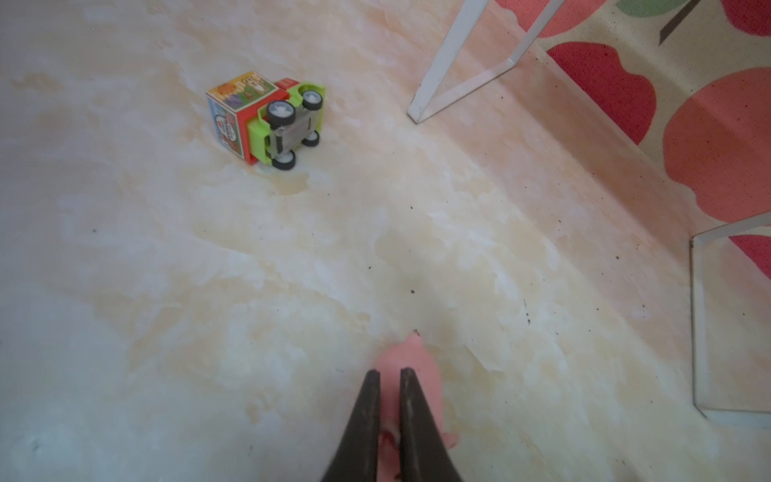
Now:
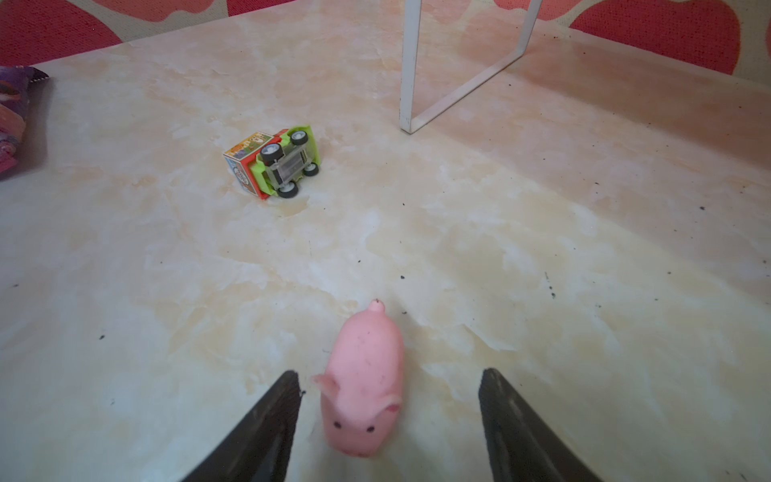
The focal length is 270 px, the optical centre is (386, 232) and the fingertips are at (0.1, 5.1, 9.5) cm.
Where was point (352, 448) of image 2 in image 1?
out of view
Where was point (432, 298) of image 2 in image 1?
[439, 316]
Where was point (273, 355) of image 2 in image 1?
[280, 375]
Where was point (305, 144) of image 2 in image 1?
[317, 111]
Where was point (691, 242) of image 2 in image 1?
[609, 284]
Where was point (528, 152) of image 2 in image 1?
[514, 176]
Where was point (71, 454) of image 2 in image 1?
out of view
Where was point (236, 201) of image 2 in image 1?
[209, 158]
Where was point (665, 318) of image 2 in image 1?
[593, 346]
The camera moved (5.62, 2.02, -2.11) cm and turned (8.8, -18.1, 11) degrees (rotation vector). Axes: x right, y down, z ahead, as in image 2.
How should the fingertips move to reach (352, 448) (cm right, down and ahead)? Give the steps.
In image 1: out of view, so can't triangulate
Depth by eye ≈ 9.4 cm
Right of the camera ≈ -1.2 cm
Down from the camera ≈ 7.0 cm
Offset = (right, down, depth) − fingertips = (-1.2, 7.0, 9.4) − (0.1, 5.1, 9.5) = (-1.3, 1.9, -0.1) cm
Between the fingers? maybe
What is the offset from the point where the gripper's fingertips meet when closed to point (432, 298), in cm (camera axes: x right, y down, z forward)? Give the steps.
In image 1: (439, 316)
Lens distortion: small
Without the rotation = (439, 316) rotated by (-8.8, 18.1, -11) degrees = (568, 356)
Disparity in x = 568 − 432 = 136 px
Pixels from centre = 568 − 386 = 182 px
Depth = (focal length × move right − pixels from centre × move ahead) ÷ disparity = (270 × 5.62 − 182 × (-2.11)) ÷ 136 = (1517.4 − (-384.02)) ÷ 136 = 1901.42 ÷ 136 = 14.0 cm
Right of the camera ≈ 2.4 cm
Down from the camera ≈ 3.2 cm
Offset = (right, down, depth) − fingertips = (2.4, 3.2, 14.0) − (0.1, 5.1, 9.5) = (2.3, -1.9, 4.5) cm
Between the fingers? no
